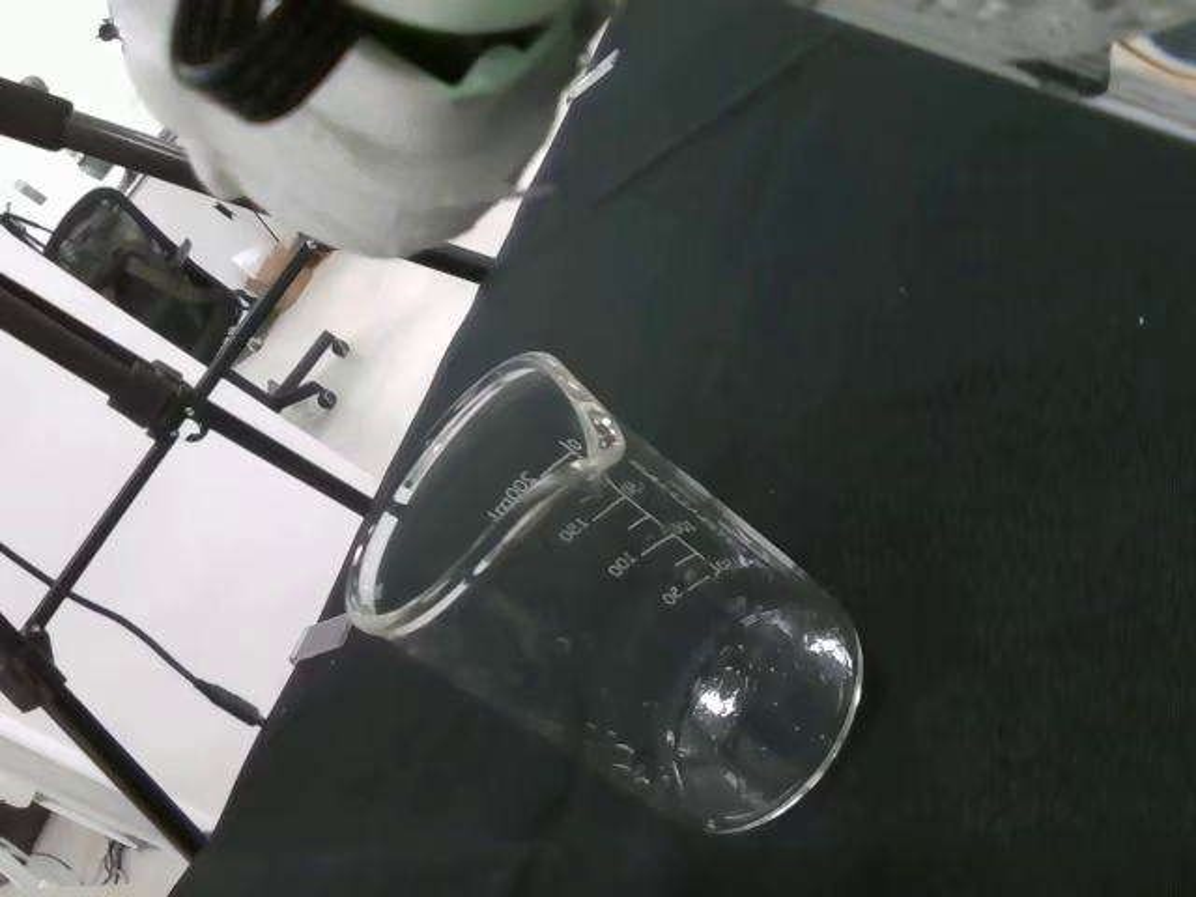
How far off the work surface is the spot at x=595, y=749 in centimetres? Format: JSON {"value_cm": 3.8}
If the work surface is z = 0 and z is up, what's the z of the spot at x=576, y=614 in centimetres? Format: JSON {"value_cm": 6.7}
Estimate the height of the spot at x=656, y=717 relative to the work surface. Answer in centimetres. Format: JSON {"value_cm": 3.4}
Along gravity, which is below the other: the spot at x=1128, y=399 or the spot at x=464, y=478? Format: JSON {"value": "spot at x=1128, y=399"}
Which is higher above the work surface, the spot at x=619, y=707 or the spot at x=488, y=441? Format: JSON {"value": "spot at x=488, y=441"}
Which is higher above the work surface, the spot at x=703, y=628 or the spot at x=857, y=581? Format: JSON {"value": "spot at x=703, y=628"}
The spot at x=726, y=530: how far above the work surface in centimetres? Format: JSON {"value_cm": 4.4}
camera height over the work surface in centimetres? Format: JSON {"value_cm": 17.5}
